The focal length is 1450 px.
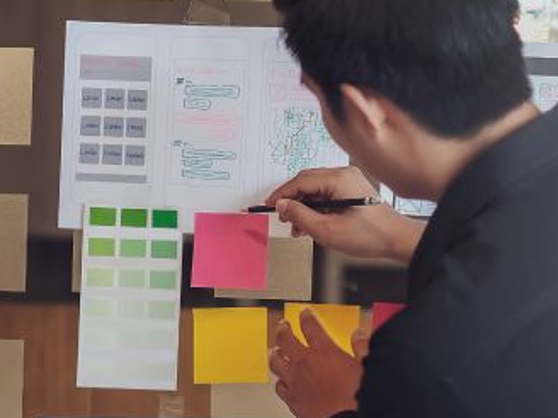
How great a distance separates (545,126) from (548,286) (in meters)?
0.16

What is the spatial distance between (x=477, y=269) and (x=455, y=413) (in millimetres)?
122

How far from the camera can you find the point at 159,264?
1.95 meters

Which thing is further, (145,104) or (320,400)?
(145,104)

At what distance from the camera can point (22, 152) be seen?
198 cm

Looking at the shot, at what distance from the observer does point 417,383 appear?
1178 mm

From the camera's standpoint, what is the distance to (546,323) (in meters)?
1.19

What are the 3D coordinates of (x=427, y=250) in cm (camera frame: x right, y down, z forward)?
(13, 4, 132)

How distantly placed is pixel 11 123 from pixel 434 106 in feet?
2.82

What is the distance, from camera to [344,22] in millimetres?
1269

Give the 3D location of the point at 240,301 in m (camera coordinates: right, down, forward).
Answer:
(-0.05, 0.13, 1.96)

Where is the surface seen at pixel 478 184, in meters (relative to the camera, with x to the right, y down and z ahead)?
(0.17, -0.02, 1.28)

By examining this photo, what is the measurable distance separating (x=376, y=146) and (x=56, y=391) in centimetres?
81

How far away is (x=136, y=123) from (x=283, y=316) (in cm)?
33

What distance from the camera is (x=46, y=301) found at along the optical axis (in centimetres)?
198

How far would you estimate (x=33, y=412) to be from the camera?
77.8 inches

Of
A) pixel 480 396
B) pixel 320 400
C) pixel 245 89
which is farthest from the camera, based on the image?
pixel 245 89

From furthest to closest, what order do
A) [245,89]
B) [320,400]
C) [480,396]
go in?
[245,89], [320,400], [480,396]

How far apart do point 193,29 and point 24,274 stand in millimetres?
406

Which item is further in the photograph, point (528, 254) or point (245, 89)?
point (245, 89)

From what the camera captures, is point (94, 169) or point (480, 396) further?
point (94, 169)

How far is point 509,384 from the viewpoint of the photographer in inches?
46.3

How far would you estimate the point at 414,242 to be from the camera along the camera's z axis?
1.78m
